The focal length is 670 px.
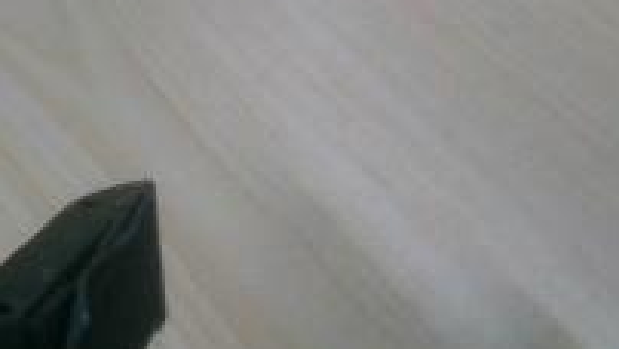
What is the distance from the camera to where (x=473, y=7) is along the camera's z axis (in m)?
0.158

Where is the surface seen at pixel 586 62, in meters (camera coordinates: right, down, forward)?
(0.064, -0.026, 0.149)

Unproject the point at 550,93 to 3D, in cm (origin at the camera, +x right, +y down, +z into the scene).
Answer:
(5.4, -1.8, 14.7)

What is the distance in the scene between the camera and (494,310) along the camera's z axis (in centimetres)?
12.8

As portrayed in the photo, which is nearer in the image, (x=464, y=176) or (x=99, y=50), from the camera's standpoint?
(x=464, y=176)

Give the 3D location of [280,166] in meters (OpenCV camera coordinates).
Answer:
(-0.006, -0.002, 0.145)

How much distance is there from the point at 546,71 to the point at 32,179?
117 mm

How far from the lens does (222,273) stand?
137 mm

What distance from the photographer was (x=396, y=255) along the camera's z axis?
135 millimetres

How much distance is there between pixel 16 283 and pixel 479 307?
0.088 meters

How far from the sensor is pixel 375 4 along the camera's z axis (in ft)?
0.526

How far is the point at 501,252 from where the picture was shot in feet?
0.436

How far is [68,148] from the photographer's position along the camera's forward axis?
152 mm

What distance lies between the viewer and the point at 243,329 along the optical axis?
13.2cm

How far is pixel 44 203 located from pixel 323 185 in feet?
0.197

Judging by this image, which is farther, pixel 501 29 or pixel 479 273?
pixel 501 29

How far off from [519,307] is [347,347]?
3.4cm

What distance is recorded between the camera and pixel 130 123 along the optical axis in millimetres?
153

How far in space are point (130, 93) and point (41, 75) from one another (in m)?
0.023

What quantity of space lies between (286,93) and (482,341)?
0.225 feet
